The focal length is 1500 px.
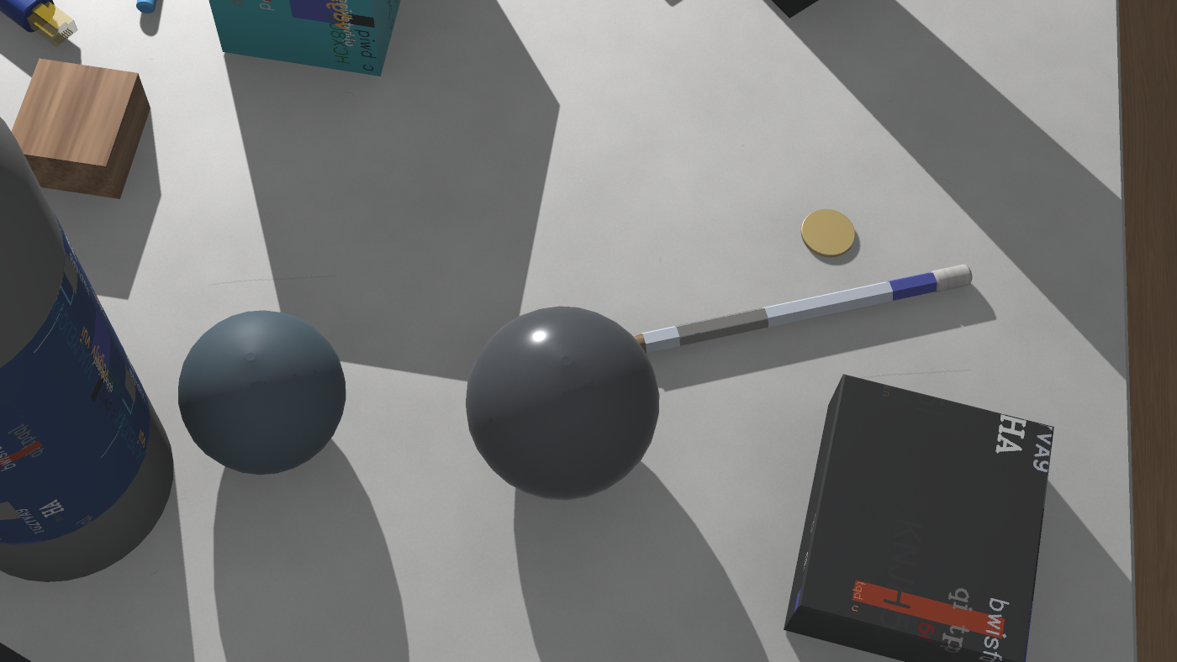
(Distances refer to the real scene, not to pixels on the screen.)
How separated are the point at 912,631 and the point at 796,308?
13.4 centimetres

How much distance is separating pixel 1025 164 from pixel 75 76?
0.380 m

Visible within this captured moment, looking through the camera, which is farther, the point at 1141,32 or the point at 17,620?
the point at 1141,32

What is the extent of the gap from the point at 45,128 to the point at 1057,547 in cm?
40.6

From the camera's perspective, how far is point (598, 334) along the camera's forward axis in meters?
0.497

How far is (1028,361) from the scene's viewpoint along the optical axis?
572 millimetres

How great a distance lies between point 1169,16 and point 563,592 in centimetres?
127.0

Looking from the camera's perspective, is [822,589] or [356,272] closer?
[822,589]

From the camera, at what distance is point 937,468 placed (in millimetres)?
518

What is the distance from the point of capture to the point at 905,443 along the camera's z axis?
52.2cm

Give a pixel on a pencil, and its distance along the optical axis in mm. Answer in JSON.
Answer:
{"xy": [805, 308], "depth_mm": 568}

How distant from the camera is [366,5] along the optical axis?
0.575 m

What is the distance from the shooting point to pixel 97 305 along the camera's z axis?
0.438 meters

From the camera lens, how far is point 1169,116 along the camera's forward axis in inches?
58.91

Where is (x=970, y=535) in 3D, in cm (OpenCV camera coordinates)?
(12.9, 6.9, 50.8)

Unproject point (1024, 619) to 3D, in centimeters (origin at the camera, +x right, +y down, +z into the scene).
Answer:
(14.4, 9.5, 49.6)

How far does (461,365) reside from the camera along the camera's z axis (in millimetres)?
558
